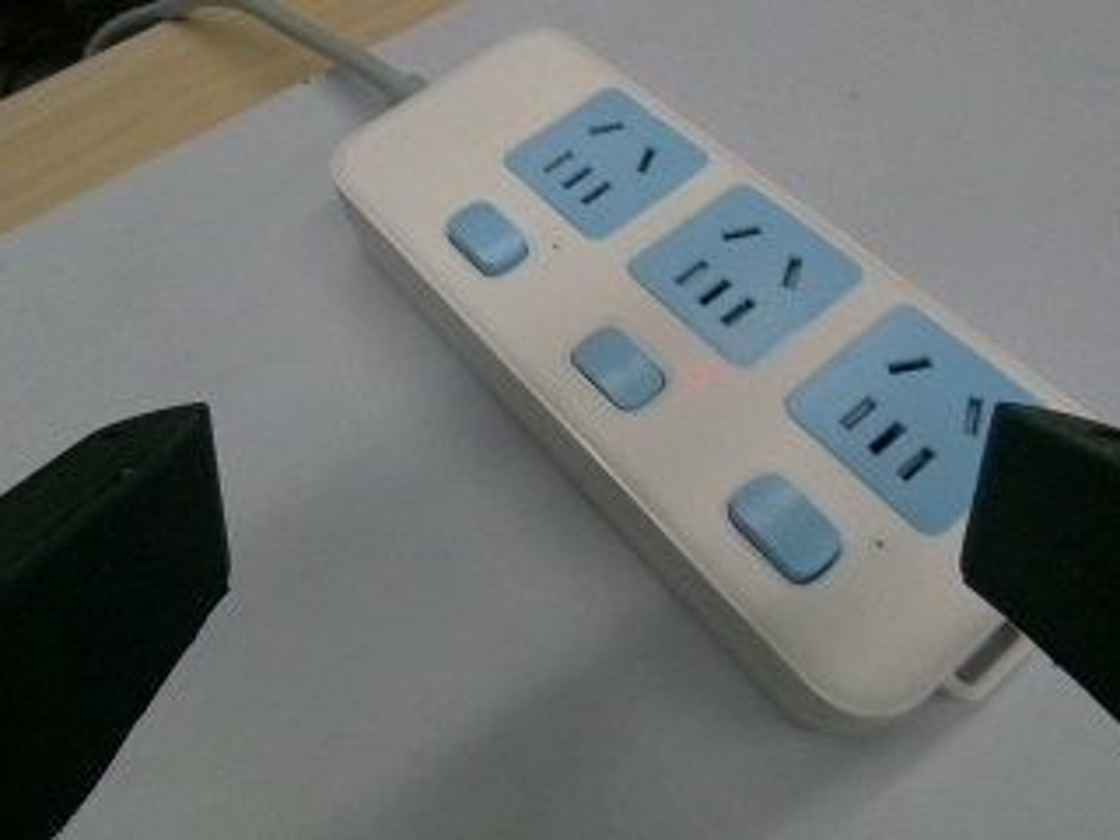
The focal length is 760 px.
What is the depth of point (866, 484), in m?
0.128
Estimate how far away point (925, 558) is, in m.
0.122
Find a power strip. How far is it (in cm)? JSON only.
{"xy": [754, 390], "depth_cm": 13.8}
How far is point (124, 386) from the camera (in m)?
0.191
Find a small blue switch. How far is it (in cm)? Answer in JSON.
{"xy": [778, 516], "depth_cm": 12.6}
